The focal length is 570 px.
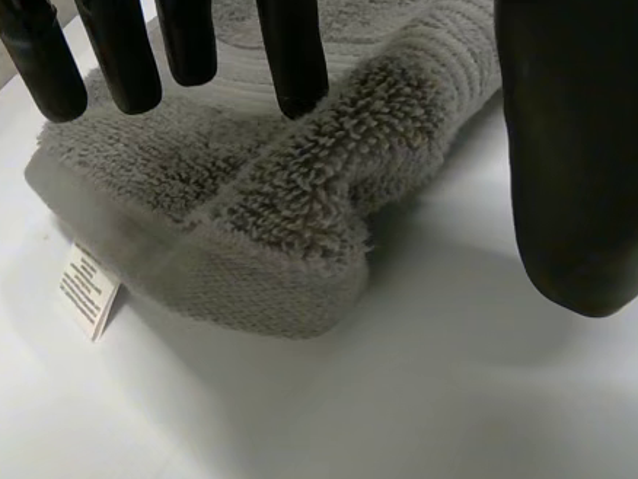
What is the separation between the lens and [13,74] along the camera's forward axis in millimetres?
574

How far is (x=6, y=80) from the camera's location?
57.1 cm

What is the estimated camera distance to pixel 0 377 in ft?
0.695

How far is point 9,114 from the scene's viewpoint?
18.72 inches

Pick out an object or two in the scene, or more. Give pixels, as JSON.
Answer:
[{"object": "small white label", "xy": [88, 290]}]
